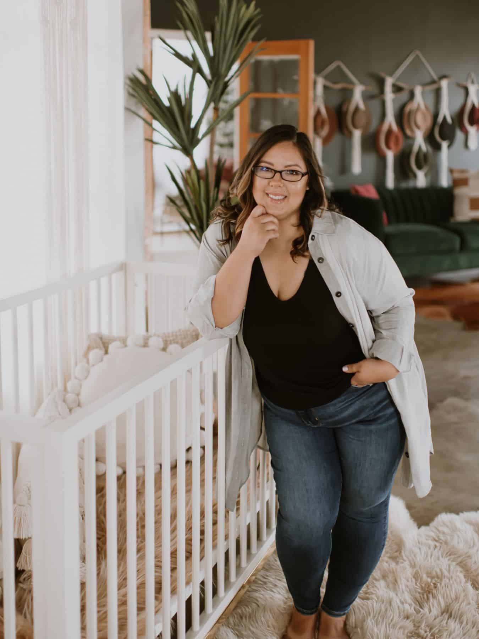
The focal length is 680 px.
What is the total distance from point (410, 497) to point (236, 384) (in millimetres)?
1180

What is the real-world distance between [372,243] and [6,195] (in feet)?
4.36

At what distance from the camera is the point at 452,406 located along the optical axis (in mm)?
3301

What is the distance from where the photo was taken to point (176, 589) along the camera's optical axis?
1.60 metres

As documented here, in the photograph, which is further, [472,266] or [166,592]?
[472,266]

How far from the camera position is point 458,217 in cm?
650

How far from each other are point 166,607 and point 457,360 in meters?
2.98

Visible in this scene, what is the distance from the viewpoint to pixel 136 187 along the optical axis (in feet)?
9.49

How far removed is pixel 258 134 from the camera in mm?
4973

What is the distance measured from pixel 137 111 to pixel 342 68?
4034 millimetres

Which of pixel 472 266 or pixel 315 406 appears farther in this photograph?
pixel 472 266

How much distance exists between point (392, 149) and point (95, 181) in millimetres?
4636

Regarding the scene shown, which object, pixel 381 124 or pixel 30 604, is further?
pixel 381 124

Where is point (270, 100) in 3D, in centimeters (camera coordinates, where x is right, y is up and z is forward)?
(23, 161, 503)

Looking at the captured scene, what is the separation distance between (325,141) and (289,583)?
5.38 meters

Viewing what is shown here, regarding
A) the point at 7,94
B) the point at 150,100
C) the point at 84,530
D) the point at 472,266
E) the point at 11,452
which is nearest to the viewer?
the point at 11,452

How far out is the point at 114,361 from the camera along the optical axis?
2.12 meters

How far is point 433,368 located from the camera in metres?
3.89

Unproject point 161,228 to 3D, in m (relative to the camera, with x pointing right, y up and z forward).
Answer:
(-0.80, 0.93, 6.98)

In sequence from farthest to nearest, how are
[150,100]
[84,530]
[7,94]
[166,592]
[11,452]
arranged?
1. [150,100]
2. [7,94]
3. [84,530]
4. [166,592]
5. [11,452]

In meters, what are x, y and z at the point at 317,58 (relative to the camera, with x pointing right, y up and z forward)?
(0.72, 2.41, 6.31)

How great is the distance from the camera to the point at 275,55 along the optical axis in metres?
5.05

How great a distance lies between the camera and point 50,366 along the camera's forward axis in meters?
2.25
